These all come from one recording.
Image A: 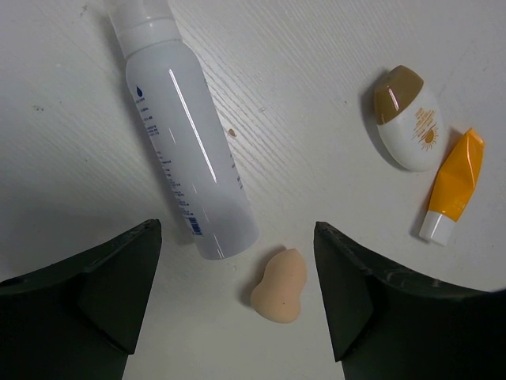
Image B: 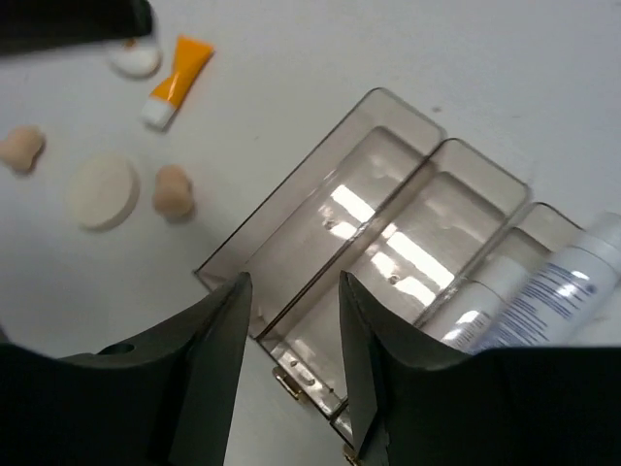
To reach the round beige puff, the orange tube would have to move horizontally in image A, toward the left.
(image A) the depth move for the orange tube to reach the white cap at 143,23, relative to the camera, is closer
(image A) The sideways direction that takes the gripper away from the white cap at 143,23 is right.
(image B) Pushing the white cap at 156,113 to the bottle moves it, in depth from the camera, closer
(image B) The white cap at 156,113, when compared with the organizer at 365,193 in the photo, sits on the left.
